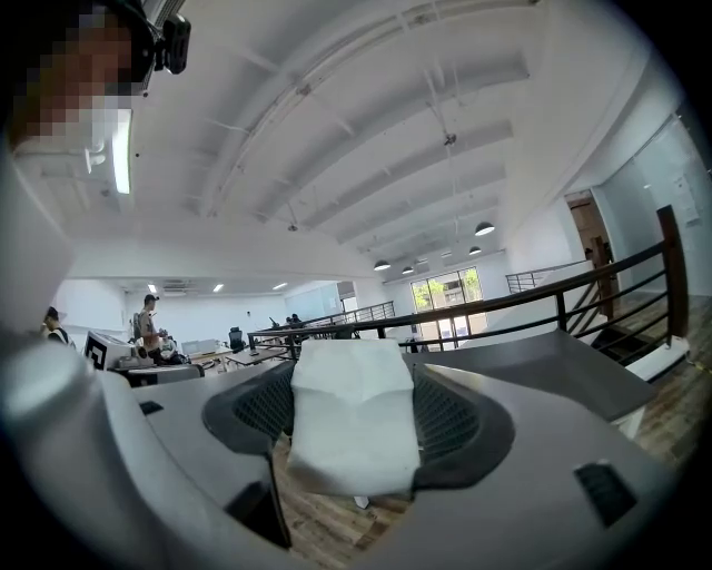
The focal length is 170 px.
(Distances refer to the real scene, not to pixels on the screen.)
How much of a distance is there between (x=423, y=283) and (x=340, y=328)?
22.165 ft

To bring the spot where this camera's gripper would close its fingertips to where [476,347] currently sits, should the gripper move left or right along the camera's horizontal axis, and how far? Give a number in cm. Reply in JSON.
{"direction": "right", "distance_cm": 85.0}

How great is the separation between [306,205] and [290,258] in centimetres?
149.5

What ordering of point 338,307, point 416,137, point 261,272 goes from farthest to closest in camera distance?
point 338,307, point 261,272, point 416,137

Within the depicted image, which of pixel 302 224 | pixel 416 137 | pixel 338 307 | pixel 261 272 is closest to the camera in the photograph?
pixel 416 137

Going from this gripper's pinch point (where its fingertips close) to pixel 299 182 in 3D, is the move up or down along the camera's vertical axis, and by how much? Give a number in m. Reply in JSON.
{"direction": "up", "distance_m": 2.084}

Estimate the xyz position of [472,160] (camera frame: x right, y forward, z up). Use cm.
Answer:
(276.6, 297.7, 293.7)

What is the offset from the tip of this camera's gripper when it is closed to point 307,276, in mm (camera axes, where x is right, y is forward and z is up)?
(-1416, 4791, 296)

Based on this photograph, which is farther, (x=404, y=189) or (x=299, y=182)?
(x=404, y=189)

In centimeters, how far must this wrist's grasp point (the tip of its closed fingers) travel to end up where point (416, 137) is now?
382.0

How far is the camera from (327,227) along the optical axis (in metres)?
5.410

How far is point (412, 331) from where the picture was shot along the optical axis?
28.381ft

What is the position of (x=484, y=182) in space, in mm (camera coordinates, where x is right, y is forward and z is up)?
(3540, 3526, 2823)

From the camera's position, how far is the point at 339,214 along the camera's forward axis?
175.53 inches

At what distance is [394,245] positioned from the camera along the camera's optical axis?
7.262 metres

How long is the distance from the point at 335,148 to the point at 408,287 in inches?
251.81

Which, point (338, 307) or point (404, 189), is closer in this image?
point (404, 189)

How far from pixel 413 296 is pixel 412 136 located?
20.755ft

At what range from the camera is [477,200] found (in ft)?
14.929

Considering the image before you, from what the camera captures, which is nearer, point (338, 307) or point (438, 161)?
point (438, 161)

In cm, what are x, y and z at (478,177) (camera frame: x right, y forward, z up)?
(339.1, 354.9, 294.8)

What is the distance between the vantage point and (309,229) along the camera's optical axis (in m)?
4.890

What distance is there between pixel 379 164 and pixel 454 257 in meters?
5.630

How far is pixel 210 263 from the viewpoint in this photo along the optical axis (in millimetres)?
2791

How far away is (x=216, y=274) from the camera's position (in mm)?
2855

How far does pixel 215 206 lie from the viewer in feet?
8.372

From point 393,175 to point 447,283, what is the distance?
5.504 meters
